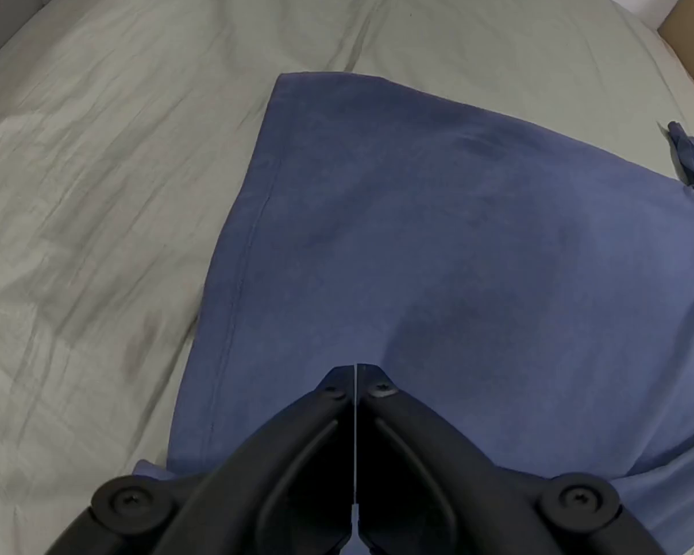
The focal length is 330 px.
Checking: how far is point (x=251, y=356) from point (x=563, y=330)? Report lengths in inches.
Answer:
6.8 inches.
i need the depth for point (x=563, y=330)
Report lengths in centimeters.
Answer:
16.5 centimeters.
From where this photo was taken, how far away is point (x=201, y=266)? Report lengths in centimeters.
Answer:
15.7 centimeters.
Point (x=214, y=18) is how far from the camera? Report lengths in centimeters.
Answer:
22.1 centimeters.
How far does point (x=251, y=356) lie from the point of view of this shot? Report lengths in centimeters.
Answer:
14.7 centimeters.
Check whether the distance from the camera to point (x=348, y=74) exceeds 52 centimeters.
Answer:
No.
